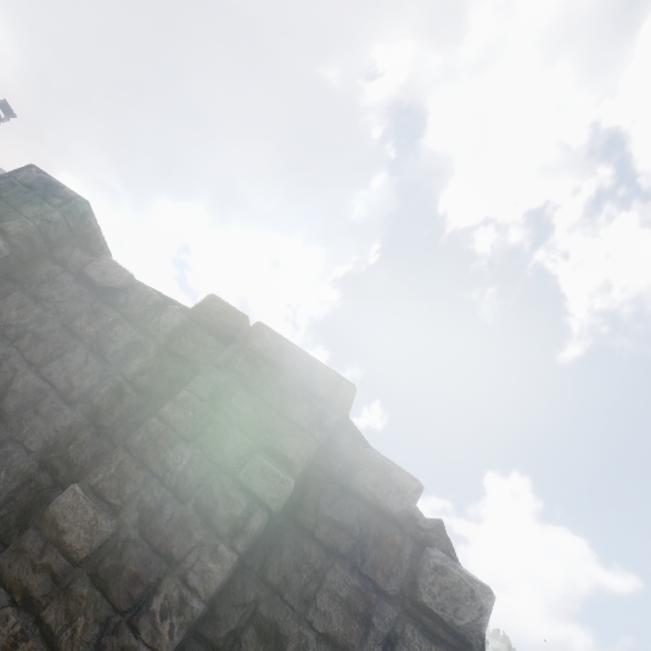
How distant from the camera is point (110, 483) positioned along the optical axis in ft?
10.2

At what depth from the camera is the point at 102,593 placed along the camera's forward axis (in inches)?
107

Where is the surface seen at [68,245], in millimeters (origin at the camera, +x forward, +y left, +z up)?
(5219, 3314, 1043)

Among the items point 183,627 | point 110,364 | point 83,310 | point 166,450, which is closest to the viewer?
point 183,627

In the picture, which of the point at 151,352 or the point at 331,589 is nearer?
the point at 331,589

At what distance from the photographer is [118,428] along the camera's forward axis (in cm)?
378

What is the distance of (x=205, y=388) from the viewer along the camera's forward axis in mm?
3663

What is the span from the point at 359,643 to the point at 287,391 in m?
1.98

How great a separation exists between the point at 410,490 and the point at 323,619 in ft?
3.95

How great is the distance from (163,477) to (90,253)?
386 cm

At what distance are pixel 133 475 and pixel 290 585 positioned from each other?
4.90 feet

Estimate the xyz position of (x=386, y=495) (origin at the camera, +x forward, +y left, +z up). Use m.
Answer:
(3.56, -0.56, -1.54)

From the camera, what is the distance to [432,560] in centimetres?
326

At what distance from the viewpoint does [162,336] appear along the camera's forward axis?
446cm

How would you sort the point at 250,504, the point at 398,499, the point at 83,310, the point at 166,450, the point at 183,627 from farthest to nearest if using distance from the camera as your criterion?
the point at 83,310
the point at 398,499
the point at 166,450
the point at 250,504
the point at 183,627

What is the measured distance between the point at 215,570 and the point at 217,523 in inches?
11.5

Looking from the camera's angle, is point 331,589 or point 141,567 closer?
point 141,567

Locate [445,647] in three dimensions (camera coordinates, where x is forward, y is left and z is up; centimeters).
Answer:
(296, -91, -242)

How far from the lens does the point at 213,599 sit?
9.79 ft

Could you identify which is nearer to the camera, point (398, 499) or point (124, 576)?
point (124, 576)

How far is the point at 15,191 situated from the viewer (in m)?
5.18

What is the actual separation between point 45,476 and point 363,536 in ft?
8.99

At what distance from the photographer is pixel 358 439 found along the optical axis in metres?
3.90
